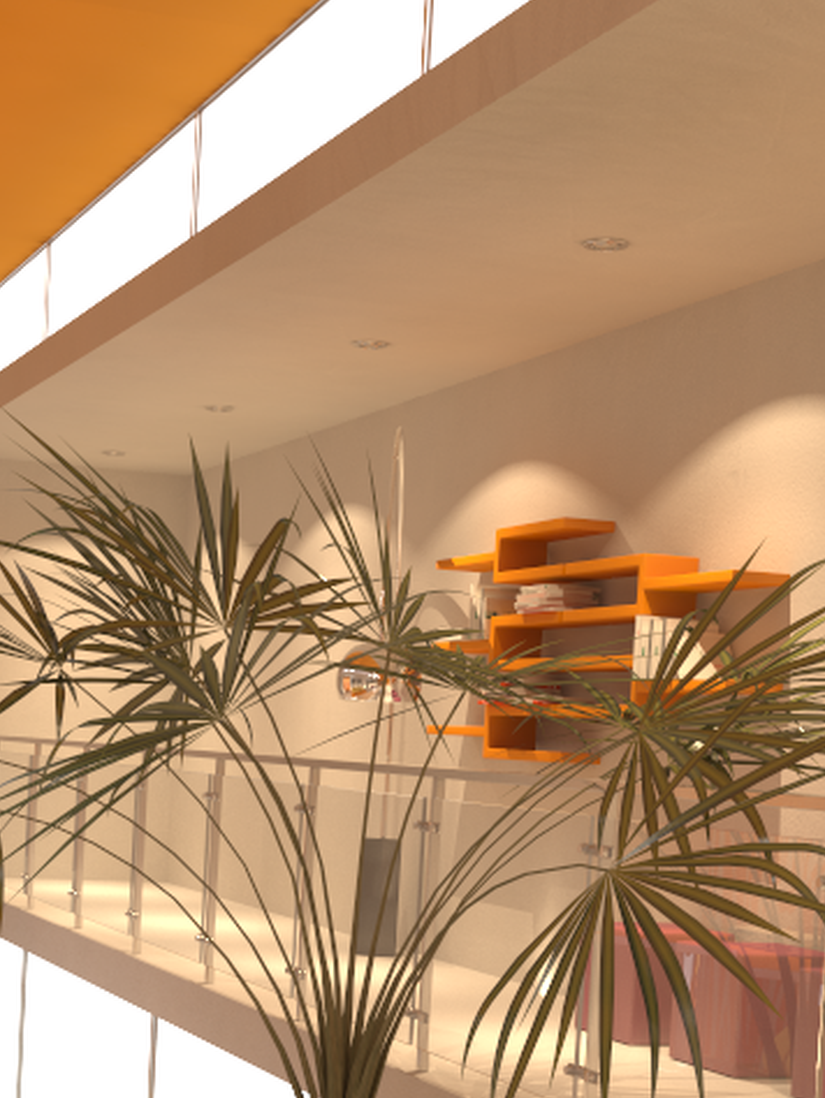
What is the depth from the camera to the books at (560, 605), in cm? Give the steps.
Edges: (514, 608), (594, 607)
Actual span parallel to the image plane ~ 31.2 cm
Span in pixels = sqrt((594 - 514)**2 + (608 - 607)**2) = 80 px
Focal length ~ 2060 px
Distance = focal length * actual span / span in pixels = 2060 * 31.2 / 80 = 803.4 cm
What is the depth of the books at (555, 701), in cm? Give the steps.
Edges: (528, 699), (590, 704)
Actual span parallel to the image plane ~ 24.3 cm
Span in pixels = sqrt((590 - 528)**2 + (704 - 699)**2) = 62 px
Distance = focal length * actual span / span in pixels = 2060 * 24.3 / 62 = 807.4 cm
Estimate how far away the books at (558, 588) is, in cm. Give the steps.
Edges: (521, 585), (597, 591)
Actual span parallel to the image plane ~ 29.9 cm
Span in pixels = sqrt((597 - 521)**2 + (591 - 585)**2) = 76 px
Distance = focal length * actual span / span in pixels = 2060 * 29.9 / 76 = 810.4 cm
